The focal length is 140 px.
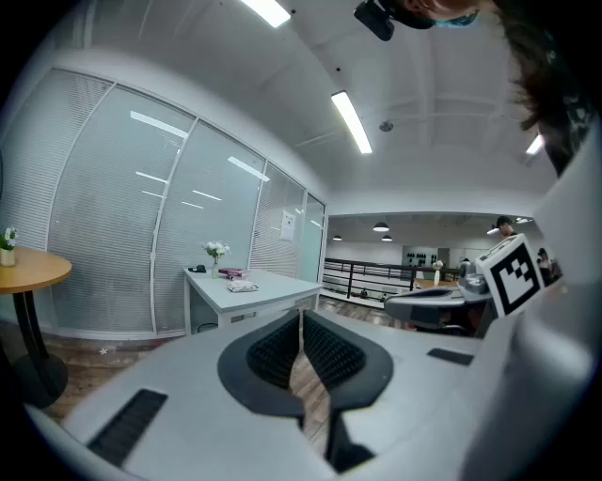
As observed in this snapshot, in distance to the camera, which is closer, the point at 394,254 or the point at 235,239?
the point at 235,239

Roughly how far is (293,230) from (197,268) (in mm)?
1726

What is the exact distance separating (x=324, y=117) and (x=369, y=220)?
12.499 ft

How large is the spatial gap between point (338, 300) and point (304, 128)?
3.980 m

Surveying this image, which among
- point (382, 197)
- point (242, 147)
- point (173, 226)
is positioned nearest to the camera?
point (173, 226)

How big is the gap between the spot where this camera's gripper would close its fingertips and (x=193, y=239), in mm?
1611

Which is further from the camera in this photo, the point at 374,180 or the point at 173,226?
the point at 374,180

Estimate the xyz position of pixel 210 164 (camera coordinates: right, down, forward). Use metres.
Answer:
(-1.015, -0.865, 1.340)

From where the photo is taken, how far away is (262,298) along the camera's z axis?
80.8 centimetres

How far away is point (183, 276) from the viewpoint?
119.0 cm

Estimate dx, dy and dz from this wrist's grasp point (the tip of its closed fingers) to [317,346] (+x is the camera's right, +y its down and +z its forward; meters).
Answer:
(0.003, 0.016, -0.029)

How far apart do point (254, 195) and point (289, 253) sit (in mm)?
1161

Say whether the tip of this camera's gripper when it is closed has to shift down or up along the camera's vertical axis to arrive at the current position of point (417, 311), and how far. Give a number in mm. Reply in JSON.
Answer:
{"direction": "down", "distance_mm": 29}

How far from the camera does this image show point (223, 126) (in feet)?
4.474

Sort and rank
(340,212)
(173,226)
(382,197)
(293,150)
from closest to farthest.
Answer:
(173,226), (293,150), (382,197), (340,212)

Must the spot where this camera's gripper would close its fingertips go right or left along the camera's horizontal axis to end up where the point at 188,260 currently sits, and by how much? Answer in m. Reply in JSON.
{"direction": "left", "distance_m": 1.149}

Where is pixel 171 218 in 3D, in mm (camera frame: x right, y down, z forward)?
(-1235, -219, 1087)

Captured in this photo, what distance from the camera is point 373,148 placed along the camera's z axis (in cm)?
257.7

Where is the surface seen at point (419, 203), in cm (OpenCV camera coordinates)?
(243.2, -77.4, 236.1)

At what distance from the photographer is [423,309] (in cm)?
12.1

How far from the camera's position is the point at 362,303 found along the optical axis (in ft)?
10.180

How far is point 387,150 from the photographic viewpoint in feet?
8.284

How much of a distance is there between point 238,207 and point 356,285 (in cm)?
370.3

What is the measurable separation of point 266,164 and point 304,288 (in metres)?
1.848

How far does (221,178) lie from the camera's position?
57.79 inches

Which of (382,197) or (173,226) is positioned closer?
(173,226)

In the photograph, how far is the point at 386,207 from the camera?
109.94 inches
